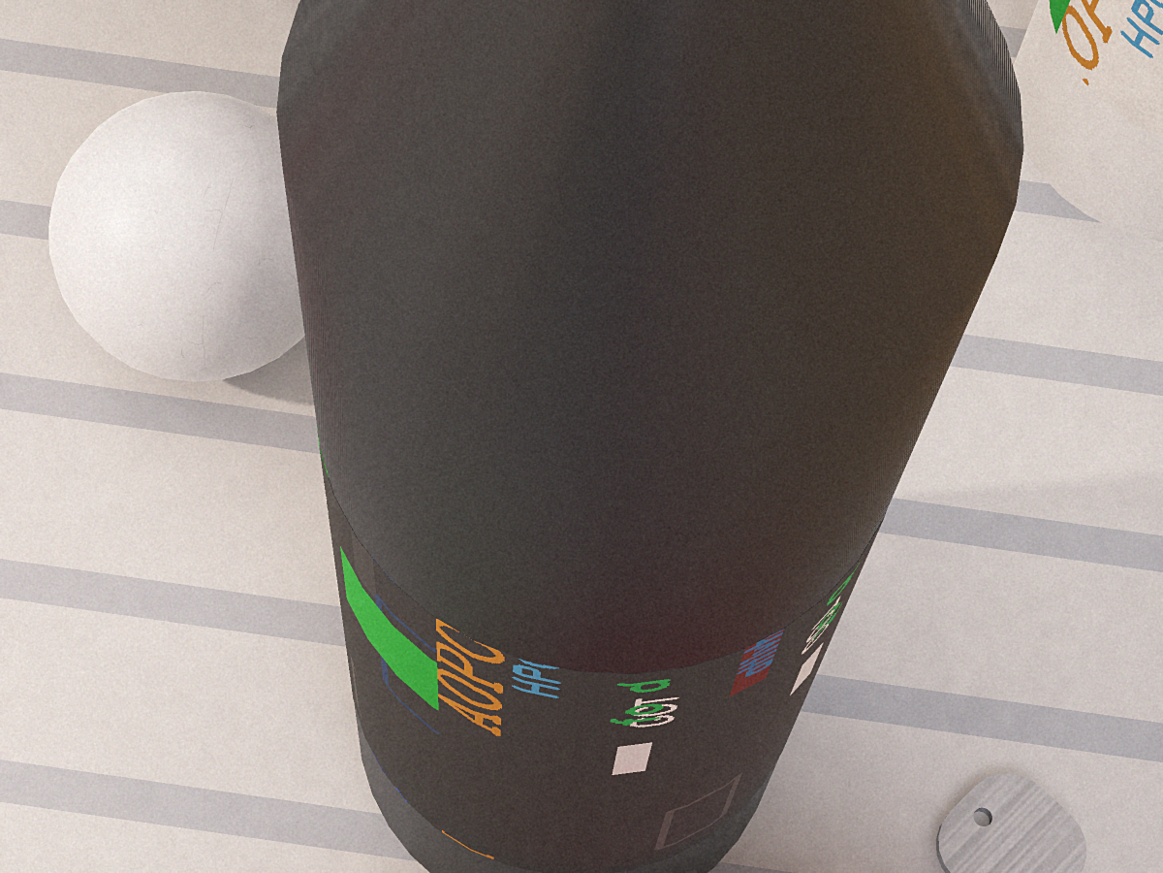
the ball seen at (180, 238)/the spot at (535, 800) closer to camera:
the spot at (535, 800)
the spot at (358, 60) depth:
25 centimetres
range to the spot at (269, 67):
54 centimetres
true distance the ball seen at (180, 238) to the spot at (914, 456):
17 centimetres
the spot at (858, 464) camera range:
28 centimetres
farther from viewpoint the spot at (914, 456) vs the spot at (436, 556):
the spot at (914, 456)
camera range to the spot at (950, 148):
25 centimetres
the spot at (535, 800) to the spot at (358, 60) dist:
17 centimetres
